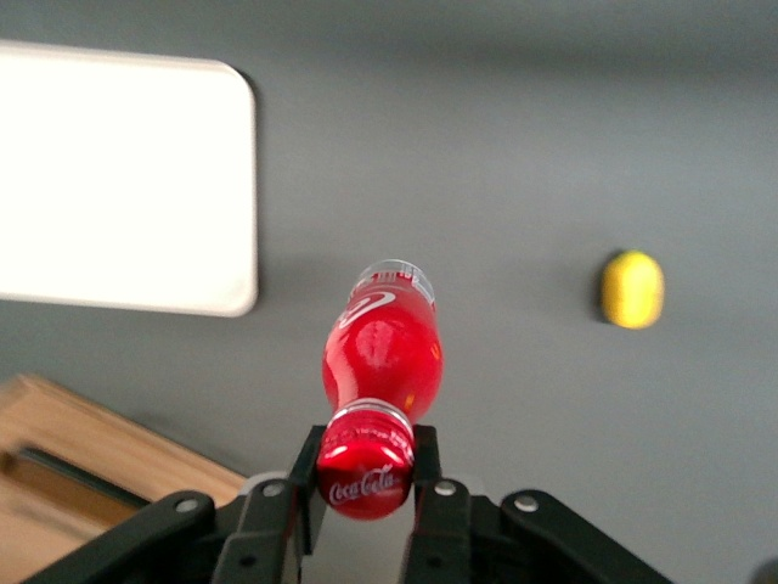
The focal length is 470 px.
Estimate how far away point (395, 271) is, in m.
0.231
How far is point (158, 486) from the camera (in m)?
0.535
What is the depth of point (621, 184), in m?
0.497
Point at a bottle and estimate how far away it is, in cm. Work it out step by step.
Location: (382, 361)
Edge pixels: (322, 373), (431, 404)
Span in pixels = √((431 - 322)² + (404 - 373)²) = 113 px
True span ≈ 4.1 cm
Distance from the camera = focal length × true span / span in pixels = 470 × 4.1 / 113 = 17.1 cm
